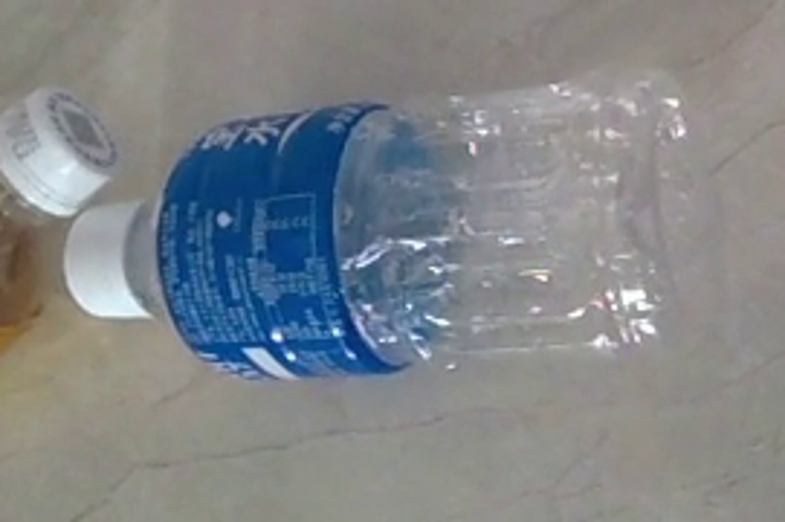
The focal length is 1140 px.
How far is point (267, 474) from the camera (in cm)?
30.3
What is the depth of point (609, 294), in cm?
29.2
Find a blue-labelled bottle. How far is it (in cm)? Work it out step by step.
Pixel: (433, 230)
Edge pixels: (64, 262), (696, 208)
Span in pixels = sqrt((696 - 64)**2 + (262 - 208)**2) = 634 px
Physical span ~ 16.0 cm
Distance = focal length * physical span / span in pixels = 1140 * 16.0 / 634 = 28.8 cm
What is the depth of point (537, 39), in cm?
30.7
